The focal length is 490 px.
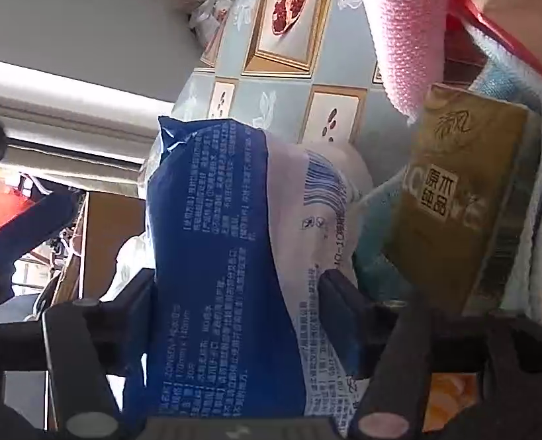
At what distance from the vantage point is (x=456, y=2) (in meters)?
0.171

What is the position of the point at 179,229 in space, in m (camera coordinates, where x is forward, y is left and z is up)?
(0.128, 0.024, -0.003)

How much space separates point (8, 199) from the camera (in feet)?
7.490

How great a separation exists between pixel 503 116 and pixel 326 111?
0.196 meters

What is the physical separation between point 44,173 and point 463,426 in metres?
1.967

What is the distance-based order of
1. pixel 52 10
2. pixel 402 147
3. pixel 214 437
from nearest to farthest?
pixel 214 437
pixel 402 147
pixel 52 10

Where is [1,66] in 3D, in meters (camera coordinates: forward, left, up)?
(1.475, 0.929, 0.515)

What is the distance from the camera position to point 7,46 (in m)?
1.503

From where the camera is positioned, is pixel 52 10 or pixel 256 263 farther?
pixel 52 10

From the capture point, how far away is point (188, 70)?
187.2 cm

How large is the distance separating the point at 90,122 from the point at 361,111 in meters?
1.698

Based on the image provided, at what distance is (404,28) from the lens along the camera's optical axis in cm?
17.3

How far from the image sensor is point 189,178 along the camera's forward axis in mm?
132

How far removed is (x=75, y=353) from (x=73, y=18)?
195.0 centimetres

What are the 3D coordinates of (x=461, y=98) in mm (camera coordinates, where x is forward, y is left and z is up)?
(165, -69, 42)

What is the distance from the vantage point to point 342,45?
0.327 metres

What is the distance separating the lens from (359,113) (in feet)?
0.987

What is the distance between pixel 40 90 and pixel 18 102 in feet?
0.377

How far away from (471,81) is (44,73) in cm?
165.3

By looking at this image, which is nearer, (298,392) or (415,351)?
(415,351)

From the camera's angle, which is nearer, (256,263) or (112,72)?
(256,263)

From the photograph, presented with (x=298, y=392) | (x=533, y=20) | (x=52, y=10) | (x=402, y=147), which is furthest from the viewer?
(x=52, y=10)

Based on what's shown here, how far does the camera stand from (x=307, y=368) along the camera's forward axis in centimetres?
12.1
